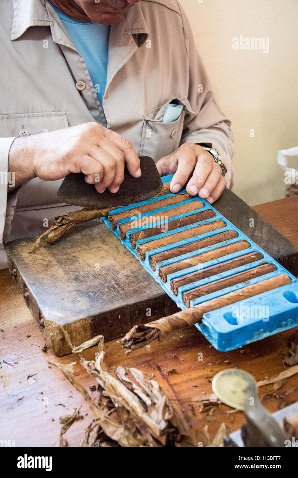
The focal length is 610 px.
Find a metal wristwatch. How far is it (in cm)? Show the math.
Pixel: (217, 159)
Endpoints: (206, 146), (226, 172)
Apparent size = sqrt((226 - 206)^2 + (172 - 146)^2) = 33 px
True size: about 5.0 cm
Depth = focal length * true size / apparent size = 610 * 5.0 / 33 = 92.4 cm
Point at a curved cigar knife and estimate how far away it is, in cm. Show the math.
Pixel: (110, 199)
Endpoints: (58, 196), (161, 181)
Apparent size = sqrt((161 - 58)^2 + (196 - 181)^2) = 104 px
True size: about 13.7 cm
Depth = focal length * true size / apparent size = 610 * 13.7 / 104 = 80.4 cm
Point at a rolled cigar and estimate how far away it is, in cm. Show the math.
Pixel: (196, 314)
Endpoints: (120, 343), (287, 276)
Apparent size = sqrt((287 - 120)^2 + (343 - 276)^2) = 180 px
True size: about 18.3 cm
Depth = focal length * true size / apparent size = 610 * 18.3 / 180 = 62.0 cm
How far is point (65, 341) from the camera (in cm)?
65.5
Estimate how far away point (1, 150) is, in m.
0.771
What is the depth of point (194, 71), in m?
1.033
